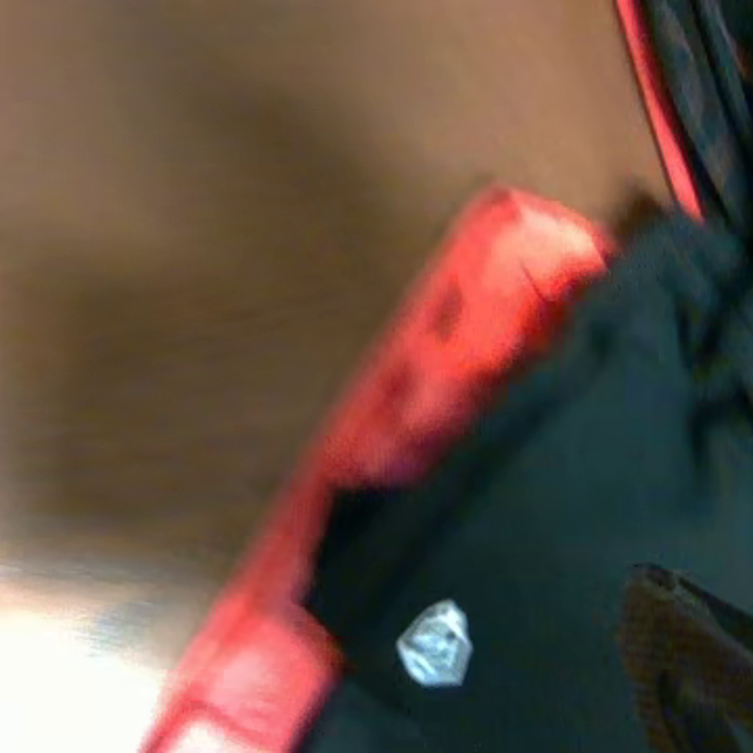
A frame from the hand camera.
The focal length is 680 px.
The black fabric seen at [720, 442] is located 15.7 centimeters from the end effector's fingertips.
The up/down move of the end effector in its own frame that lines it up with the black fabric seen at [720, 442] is 2.6 centimeters down.
